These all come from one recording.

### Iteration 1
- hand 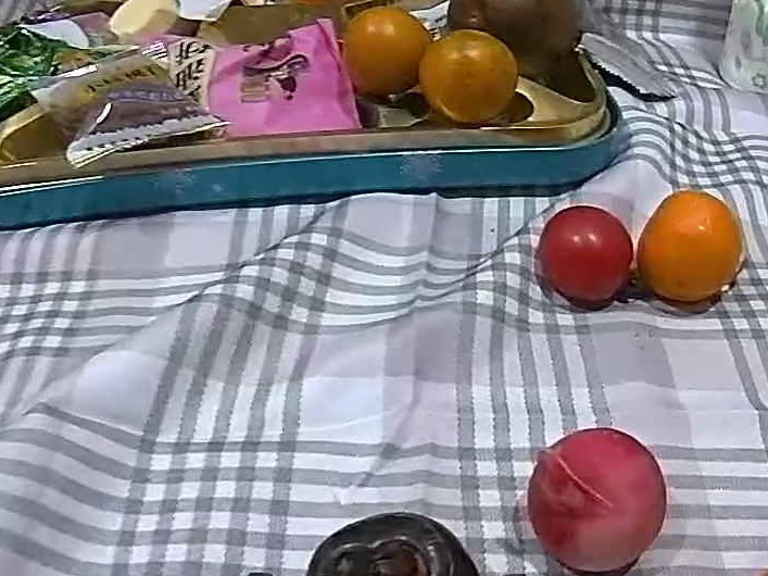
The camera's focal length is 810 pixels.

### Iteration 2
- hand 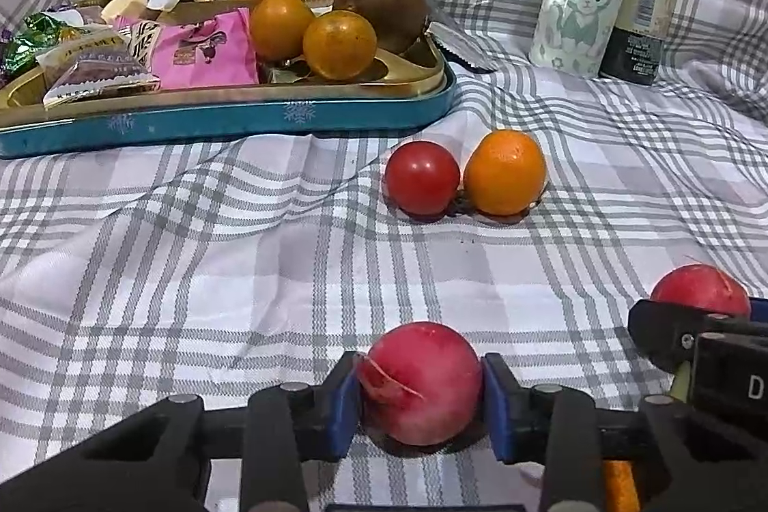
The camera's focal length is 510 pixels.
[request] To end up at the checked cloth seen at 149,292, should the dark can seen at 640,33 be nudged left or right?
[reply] Left
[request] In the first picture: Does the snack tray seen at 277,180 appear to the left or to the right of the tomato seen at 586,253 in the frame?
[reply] Left
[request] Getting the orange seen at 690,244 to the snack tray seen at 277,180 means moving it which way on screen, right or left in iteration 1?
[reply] Left
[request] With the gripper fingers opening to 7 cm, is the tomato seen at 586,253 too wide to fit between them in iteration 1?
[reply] Nope
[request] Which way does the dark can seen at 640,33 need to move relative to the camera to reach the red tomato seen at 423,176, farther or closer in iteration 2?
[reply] Closer
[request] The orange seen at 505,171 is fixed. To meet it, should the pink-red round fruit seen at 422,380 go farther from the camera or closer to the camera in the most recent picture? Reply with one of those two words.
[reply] Farther
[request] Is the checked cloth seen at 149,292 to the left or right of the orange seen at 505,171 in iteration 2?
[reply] Left
